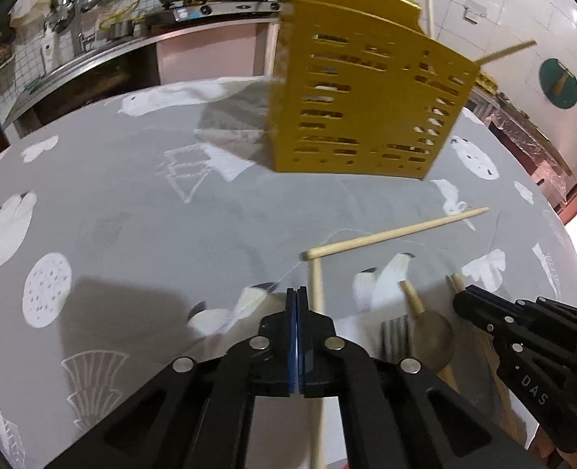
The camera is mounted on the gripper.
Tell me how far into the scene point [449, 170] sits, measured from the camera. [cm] 23.1 cm
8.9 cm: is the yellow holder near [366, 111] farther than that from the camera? Yes
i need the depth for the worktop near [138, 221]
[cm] 14.5 cm
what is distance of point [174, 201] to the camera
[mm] 158 mm
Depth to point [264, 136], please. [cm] 21.0 cm
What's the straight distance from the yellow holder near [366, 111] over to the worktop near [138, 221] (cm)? 17.6 cm
